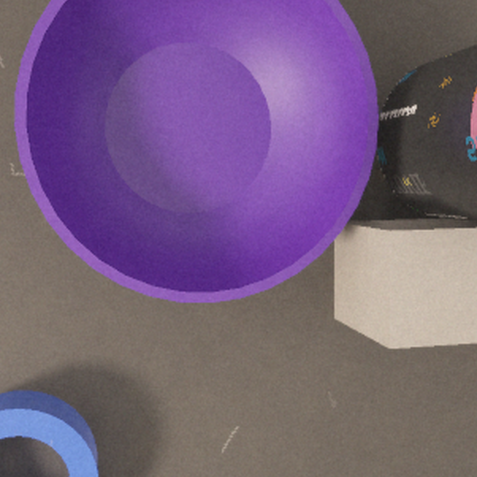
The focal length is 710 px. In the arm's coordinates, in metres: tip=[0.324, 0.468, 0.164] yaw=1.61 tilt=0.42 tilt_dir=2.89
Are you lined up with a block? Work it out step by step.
Block: at (461, 281)
Spot straight below the gripper: (147, 320)
Error right in the picture ≈ 0.084 m
Error up in the picture ≈ 0.021 m
Picture right, in the arm's axes = (cos(yaw), sin(yaw)) = (cos(1.61), sin(1.61)) = (-0.039, 0.999)
Picture up, in the arm's axes = (-sin(yaw), cos(yaw)) = (-0.999, -0.039)
Move = error right · picture right + error up · picture up = 0.084 · (-0.039, 0.999) + 0.021 · (-0.999, -0.039) = (-0.024, 0.083) m
New position = tip + move = (0.324, 0.468) + (-0.024, 0.083) = (0.300, 0.551) m
Distance to move = √((-0.024)² + 0.083²) = 0.086 m
Lined up (within 0.02 m)? 0.086 ≥ 0.02, so no
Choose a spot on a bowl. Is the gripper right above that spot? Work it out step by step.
Bowl: at (195, 122)
Spot straight below the gripper: (147, 320)
Error right in the picture ≈ 0.013 m
Error up in the picture ≈ 0.065 m
Picture right, in the arm's axes = (cos(yaw), sin(yaw)) = (cos(1.61), sin(1.61)) = (-0.039, 0.999)
Picture up, in the arm's axes = (-sin(yaw), cos(yaw)) = (-0.999, -0.039)
Move = error right · picture right + error up · picture up = 0.013 · (-0.039, 0.999) + 0.065 · (-0.999, -0.039) = (-0.065, 0.010) m
New position = tip + move = (0.324, 0.468) + (-0.065, 0.010) = (0.259, 0.478) m
Distance to move = √((-0.065)² + 0.010²) = 0.066 m
Lined up (within 0.02 m)? 0.066 ≥ 0.02, so no
